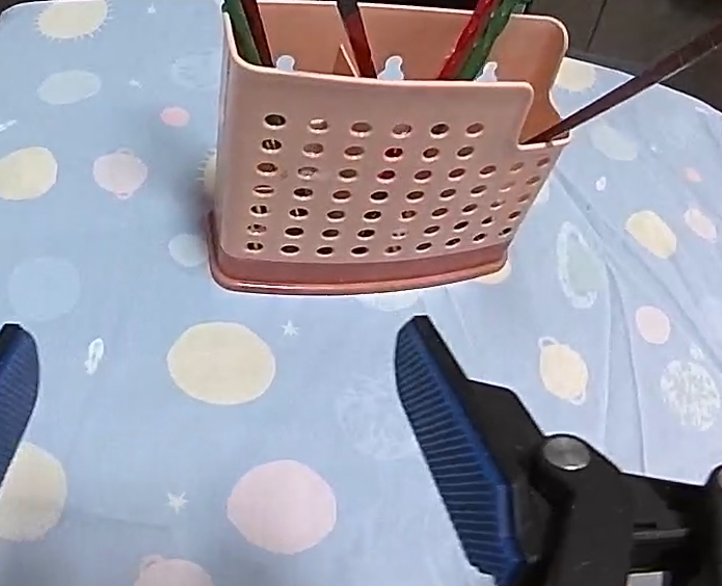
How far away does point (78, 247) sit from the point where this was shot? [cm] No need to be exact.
34

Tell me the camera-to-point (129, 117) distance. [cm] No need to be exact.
40

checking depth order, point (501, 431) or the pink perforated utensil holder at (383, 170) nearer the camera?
point (501, 431)

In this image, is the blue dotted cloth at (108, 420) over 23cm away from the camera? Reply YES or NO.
YES

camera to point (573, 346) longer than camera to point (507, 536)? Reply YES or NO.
YES

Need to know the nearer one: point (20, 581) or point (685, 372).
point (20, 581)

